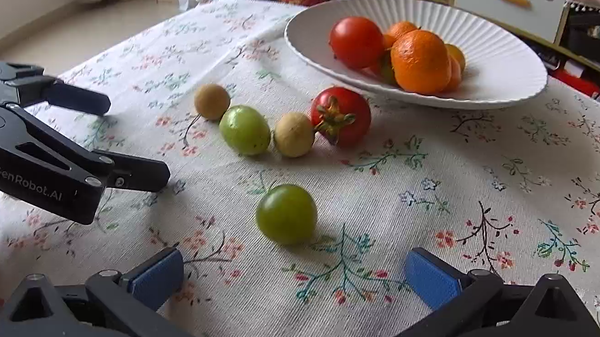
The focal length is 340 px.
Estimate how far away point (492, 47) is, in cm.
25.2
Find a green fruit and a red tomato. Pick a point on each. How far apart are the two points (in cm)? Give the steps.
Green fruit: at (244, 129), depth ≈ 18.8 cm
Red tomato: at (340, 112), depth ≈ 18.6 cm
Gap in the image plane ≈ 5.4 cm
Depth gap = 18.8 − 18.6 = 0.2 cm
Distance = √(gap in the image plane² + depth gap²) = √(5.4² + 0.2²) = 5.4 cm
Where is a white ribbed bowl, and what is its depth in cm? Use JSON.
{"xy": [502, 74], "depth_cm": 22.3}
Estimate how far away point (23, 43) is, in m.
1.450
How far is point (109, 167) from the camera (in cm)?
14.2
